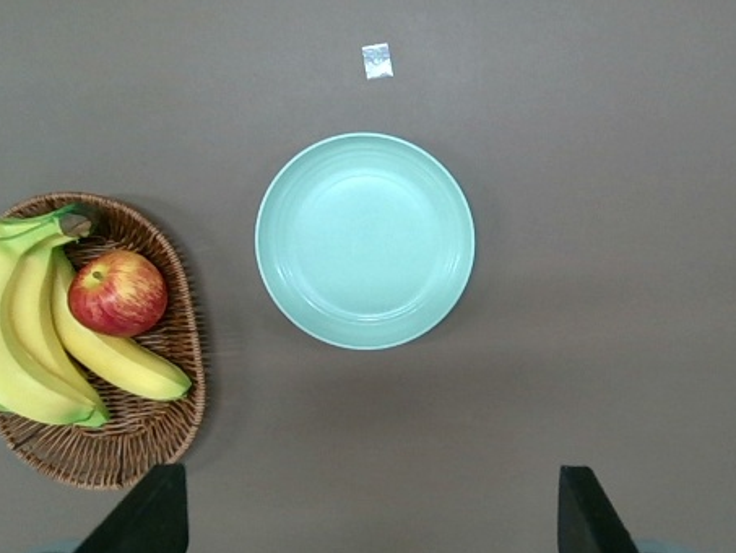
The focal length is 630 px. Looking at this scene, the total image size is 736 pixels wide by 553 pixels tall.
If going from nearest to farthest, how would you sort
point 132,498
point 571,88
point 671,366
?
point 132,498
point 571,88
point 671,366

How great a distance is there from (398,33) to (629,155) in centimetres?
24.1

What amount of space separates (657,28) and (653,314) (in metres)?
0.267

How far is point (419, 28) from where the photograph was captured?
1.825ft

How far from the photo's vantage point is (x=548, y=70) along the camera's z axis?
21.87 inches

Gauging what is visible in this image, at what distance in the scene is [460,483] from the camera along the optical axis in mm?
633

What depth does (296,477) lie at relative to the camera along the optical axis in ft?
2.110

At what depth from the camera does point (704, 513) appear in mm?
621

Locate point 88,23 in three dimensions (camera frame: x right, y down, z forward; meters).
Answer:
(-0.253, -0.230, 0.576)

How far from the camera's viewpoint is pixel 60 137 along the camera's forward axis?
597mm

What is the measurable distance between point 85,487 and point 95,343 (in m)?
0.153

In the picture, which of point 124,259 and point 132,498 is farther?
point 124,259

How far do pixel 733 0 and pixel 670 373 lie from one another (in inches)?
13.89

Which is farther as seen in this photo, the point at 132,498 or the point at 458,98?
the point at 458,98

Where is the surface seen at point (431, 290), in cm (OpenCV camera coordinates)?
(6.0, 1.2, 58.8)

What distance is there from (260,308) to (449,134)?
0.243 metres

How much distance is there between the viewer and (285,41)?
567mm

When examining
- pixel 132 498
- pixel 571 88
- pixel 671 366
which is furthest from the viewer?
pixel 671 366

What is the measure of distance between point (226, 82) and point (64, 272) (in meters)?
0.221

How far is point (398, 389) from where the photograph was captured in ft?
2.033

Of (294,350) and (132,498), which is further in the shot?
(294,350)

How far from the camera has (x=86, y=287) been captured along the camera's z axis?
0.550 meters

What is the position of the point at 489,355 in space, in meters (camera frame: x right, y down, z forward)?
(0.118, 0.076, 0.608)
